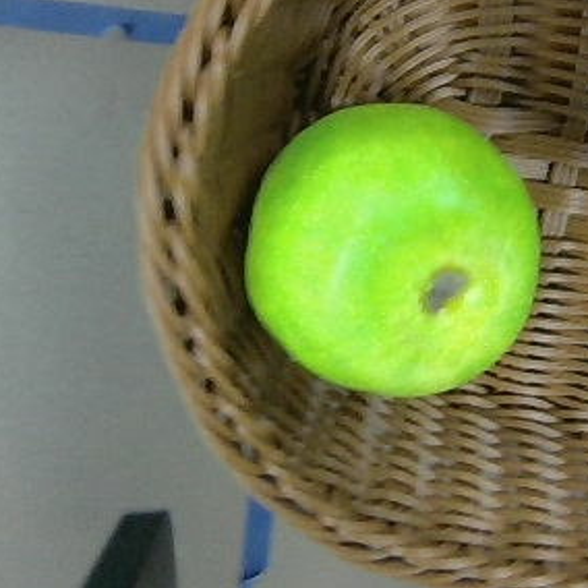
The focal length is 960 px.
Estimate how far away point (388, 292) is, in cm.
25.0
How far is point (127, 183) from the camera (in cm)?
31.5
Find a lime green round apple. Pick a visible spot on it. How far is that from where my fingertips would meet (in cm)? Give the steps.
Where the fingertips would meet: at (460, 526), depth: about 16.0 cm
Lime green round apple: at (396, 237), depth: about 24.7 cm
Forward = object depth - fingertip depth = 24.7 - 16.0 = 8.7 cm
Right of the fingertips: about -1.0 cm
Down from the fingertips: about -4.3 cm
Straight-line distance = sqrt(forward^2 + right^2 + down^2) = sqrt(8.7^2 + (-1.0)^2 + (-4.3)^2) = 9.8 cm
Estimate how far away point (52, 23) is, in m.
0.299
